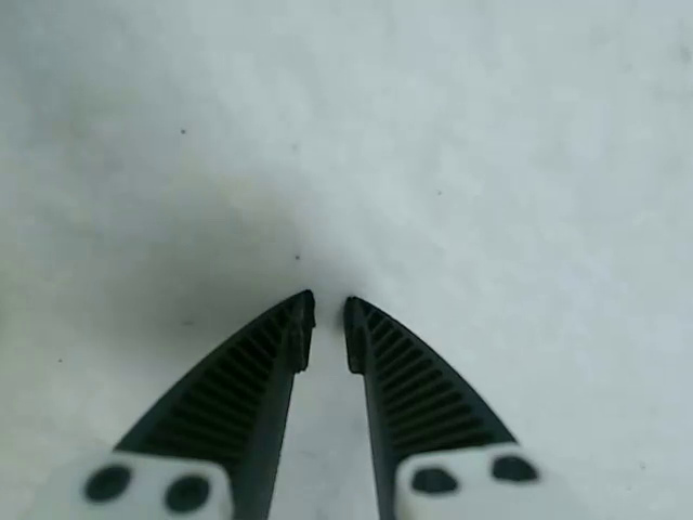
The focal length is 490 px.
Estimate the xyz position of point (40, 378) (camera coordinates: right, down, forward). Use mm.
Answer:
(-83, 35, 137)

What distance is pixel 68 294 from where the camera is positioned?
125 millimetres

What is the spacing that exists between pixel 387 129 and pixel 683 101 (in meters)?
0.062

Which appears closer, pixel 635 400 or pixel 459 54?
pixel 459 54

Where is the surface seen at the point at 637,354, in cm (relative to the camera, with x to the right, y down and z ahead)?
(7.7, 2.7, 12.9)

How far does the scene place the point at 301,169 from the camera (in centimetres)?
11.1

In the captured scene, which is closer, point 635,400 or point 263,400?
point 263,400

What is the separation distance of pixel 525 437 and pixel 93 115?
0.458 ft

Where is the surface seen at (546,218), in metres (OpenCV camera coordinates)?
(0.047, -0.008, 0.114)

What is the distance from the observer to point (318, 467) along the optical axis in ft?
0.491

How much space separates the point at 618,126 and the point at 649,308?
0.157 ft

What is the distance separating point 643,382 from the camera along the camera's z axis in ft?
0.435

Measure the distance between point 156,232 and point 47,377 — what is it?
2.26 inches

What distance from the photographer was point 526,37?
0.321 ft

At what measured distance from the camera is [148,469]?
76 mm

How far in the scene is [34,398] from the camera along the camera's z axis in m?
0.140

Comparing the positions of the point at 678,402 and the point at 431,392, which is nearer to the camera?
the point at 431,392

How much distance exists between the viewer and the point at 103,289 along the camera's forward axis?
124mm

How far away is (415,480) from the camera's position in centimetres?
7.6

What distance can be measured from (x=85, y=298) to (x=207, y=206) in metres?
0.042

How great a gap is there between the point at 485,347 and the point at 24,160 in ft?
0.393
